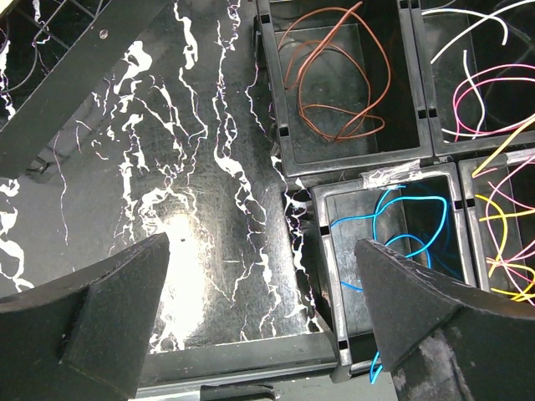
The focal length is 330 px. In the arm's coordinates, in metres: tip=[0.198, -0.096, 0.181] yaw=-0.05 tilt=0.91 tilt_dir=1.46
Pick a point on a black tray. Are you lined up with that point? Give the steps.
Black tray: at (335, 83)
Where the gripper would land, going straight down: (252, 230)
Error right in the picture ≈ 0.082 m
Error up in the picture ≈ 0.148 m
Picture right, in the arm's axes = (cos(yaw), sin(yaw)) = (cos(-0.05), sin(-0.05)) = (0.999, -0.050)
Picture up, in the arm's axes = (-sin(yaw), cos(yaw)) = (0.050, 0.999)
Move = error right × picture right + error up × picture up = 0.082 × (0.999, -0.050) + 0.148 × (0.050, 0.999) = (0.089, 0.144) m
New position = tip + move = (0.198, -0.096) + (0.089, 0.144) = (0.287, 0.048) m
Distance to move = √(0.089² + 0.144²) = 0.169 m
Lined up (within 0.02 m)? 0.169 ≥ 0.02, so no
